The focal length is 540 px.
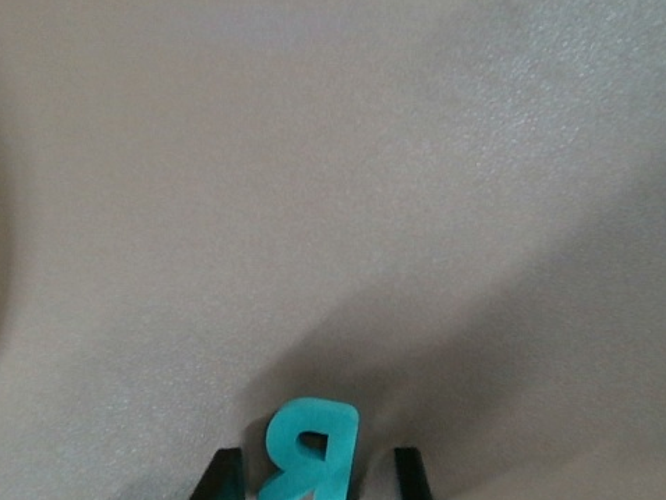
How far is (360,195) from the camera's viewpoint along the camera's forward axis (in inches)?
6.12

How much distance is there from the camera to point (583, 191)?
0.146 m

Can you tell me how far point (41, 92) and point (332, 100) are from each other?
90mm

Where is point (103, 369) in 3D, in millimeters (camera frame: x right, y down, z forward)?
(-71, 37, 167)

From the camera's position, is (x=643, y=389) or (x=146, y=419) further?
(x=146, y=419)

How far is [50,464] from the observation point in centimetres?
17.0

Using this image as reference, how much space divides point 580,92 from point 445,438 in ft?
0.341

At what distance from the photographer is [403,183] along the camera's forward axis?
15.4cm

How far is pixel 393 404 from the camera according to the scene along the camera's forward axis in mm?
154

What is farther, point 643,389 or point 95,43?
point 95,43

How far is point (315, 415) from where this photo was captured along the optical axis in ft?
0.492

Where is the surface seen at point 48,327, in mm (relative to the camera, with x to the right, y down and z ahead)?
(-89, 24, 169)

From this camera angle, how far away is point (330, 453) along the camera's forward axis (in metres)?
0.149

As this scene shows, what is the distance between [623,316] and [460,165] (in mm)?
62

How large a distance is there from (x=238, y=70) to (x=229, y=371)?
8.9cm

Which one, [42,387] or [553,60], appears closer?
[553,60]

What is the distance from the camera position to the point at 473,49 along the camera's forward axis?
151mm

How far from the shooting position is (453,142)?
151mm

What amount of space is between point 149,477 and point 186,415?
0.92 inches

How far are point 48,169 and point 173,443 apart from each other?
0.304ft

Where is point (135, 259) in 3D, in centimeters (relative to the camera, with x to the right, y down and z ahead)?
(-6.0, 0.3, 16.5)
